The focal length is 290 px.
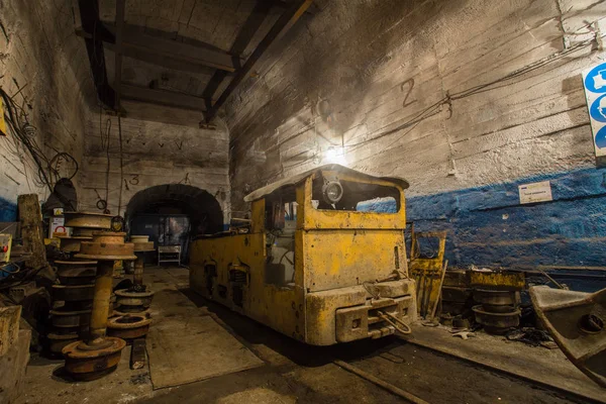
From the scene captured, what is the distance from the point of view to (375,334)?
2701mm

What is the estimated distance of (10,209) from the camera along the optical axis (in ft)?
13.9

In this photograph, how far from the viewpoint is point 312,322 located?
2.52 meters

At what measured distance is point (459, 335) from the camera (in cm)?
349

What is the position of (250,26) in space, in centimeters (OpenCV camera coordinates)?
(-151, -510, 830)

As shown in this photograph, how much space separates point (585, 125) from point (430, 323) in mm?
3119

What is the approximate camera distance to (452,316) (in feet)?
13.2

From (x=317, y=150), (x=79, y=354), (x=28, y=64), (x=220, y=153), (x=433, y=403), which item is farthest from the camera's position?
(x=220, y=153)

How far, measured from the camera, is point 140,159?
11242mm

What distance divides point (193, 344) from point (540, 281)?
14.5 ft

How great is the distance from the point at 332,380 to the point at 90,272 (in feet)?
9.29

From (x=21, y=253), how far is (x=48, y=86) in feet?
14.5

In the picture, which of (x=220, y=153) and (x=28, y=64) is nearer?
(x=28, y=64)

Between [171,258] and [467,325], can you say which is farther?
[171,258]

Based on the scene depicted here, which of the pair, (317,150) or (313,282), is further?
(317,150)

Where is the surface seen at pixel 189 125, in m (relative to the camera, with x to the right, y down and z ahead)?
(-4.88, -3.28, 12.25)

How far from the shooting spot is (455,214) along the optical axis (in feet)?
15.2

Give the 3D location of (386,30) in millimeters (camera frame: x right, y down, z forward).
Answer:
(1718, -3530, 5879)

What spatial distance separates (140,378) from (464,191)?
4782 mm

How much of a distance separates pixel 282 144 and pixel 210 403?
24.7 ft

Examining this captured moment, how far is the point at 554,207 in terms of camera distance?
11.9 ft

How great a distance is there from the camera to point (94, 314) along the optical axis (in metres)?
2.65

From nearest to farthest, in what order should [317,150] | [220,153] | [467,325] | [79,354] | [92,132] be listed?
[79,354]
[467,325]
[317,150]
[92,132]
[220,153]
